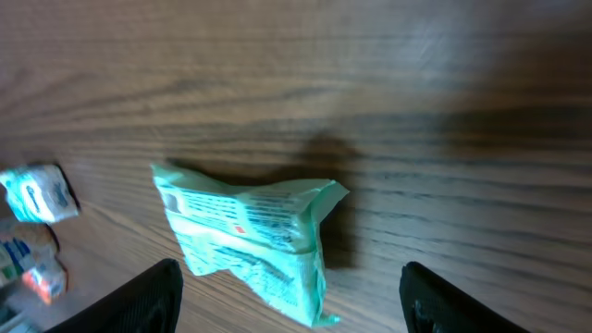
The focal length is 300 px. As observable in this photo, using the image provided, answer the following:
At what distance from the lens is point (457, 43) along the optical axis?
10.0 cm

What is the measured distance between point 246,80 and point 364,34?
0.06 meters

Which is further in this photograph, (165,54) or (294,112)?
(165,54)

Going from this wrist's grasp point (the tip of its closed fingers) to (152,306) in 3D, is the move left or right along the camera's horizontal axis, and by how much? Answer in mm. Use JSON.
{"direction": "left", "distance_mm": 36}

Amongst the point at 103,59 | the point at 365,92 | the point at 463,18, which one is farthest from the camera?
the point at 103,59

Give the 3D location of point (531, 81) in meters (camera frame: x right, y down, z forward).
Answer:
(0.076, -0.027, 0.095)

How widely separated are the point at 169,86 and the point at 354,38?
10.9 centimetres

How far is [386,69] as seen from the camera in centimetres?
11.3

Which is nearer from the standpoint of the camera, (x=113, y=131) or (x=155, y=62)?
(x=155, y=62)

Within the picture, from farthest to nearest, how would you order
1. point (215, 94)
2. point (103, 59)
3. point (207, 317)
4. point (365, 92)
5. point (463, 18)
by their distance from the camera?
point (207, 317), point (103, 59), point (215, 94), point (365, 92), point (463, 18)

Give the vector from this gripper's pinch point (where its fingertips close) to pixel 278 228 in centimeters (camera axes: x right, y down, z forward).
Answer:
(-0.6, -0.8, 3.2)

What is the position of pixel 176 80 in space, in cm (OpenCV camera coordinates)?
(-6.5, -4.7, 16.6)

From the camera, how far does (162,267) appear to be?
84 mm

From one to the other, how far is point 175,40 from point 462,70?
0.441 feet

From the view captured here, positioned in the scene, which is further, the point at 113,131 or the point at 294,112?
the point at 113,131

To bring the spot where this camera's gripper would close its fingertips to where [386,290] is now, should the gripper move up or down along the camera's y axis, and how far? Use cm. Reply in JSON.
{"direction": "down", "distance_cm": 3.0}

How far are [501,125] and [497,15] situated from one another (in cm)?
3.5

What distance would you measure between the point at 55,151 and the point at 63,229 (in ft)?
0.38

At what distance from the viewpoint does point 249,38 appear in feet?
0.44

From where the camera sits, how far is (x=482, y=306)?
0.06 metres

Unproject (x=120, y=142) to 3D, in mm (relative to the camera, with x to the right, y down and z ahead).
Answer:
(-124, -16, 214)

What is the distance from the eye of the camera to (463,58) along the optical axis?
10.1cm

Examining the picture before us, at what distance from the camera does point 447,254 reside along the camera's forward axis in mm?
130

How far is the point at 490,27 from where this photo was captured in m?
0.09

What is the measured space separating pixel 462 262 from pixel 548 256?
0.096 feet

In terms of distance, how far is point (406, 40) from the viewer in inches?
4.19

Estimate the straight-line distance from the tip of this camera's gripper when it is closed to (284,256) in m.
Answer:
0.04
